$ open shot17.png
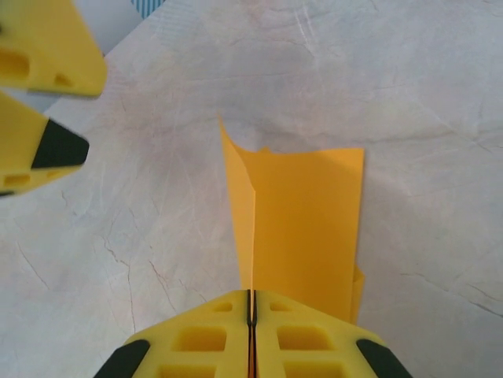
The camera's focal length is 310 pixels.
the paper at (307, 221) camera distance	0.142 meters
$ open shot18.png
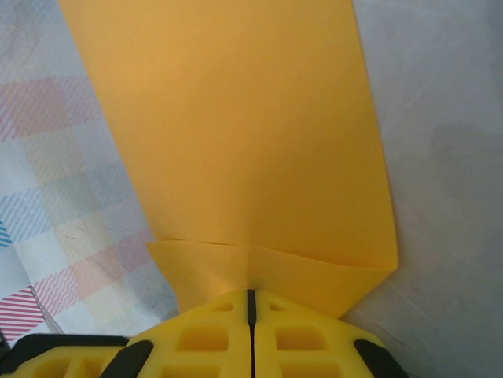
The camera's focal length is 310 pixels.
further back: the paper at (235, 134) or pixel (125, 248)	Pixel (125, 248)
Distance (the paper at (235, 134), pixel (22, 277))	0.641 meters
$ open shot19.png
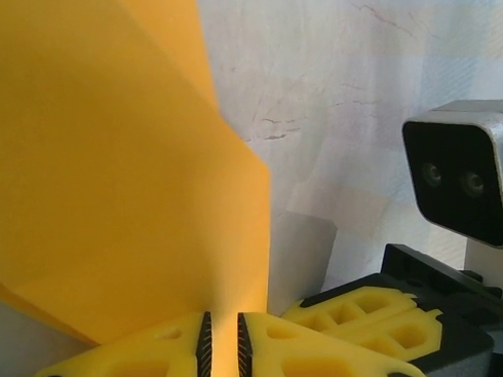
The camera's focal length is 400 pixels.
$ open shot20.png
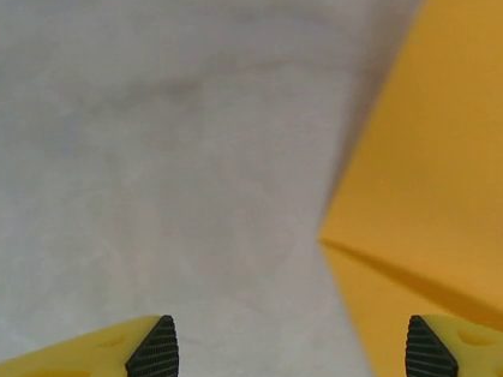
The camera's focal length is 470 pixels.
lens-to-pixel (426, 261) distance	0.156 meters
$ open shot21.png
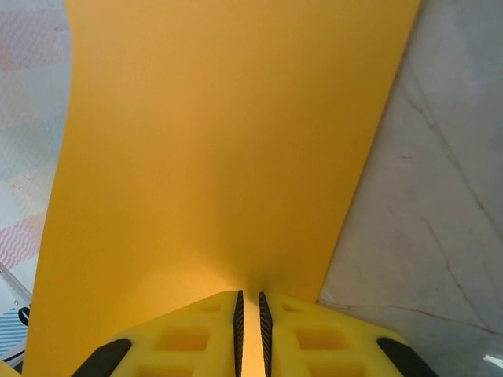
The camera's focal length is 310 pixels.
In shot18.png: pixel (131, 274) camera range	0.162 meters
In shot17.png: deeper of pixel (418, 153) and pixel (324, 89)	Pixel (324, 89)
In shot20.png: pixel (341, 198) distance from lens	0.152 meters
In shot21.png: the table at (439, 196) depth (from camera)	0.050 meters
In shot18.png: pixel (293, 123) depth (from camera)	0.062 meters
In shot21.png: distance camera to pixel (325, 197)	0.064 meters
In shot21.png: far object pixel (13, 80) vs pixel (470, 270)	Pixel (13, 80)
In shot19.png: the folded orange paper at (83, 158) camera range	0.064 meters
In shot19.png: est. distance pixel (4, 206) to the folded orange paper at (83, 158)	0.014 meters
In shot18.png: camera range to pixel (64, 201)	0.200 meters
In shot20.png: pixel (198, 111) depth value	0.139 meters
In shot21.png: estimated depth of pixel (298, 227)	0.072 meters
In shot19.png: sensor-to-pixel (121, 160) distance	0.070 meters
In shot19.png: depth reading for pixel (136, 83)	0.069 meters
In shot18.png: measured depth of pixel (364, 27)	0.048 meters
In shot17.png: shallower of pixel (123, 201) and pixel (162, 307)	Pixel (162, 307)
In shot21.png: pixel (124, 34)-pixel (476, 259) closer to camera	Pixel (476, 259)
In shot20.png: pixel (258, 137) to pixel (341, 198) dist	0.034 meters
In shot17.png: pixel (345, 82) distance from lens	0.187 meters
